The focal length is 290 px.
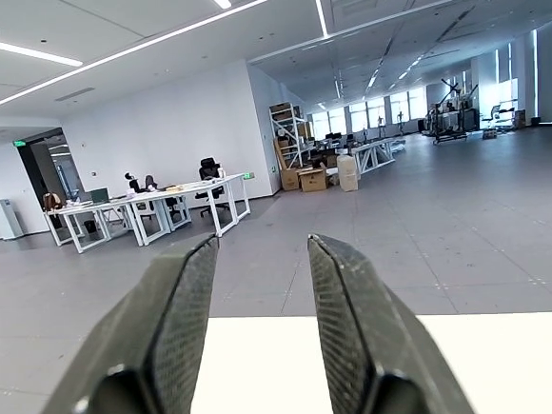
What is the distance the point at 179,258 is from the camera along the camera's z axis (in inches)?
2.72

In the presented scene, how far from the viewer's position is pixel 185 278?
0.216ft

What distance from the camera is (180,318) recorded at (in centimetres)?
6.3

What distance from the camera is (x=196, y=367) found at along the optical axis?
0.237ft
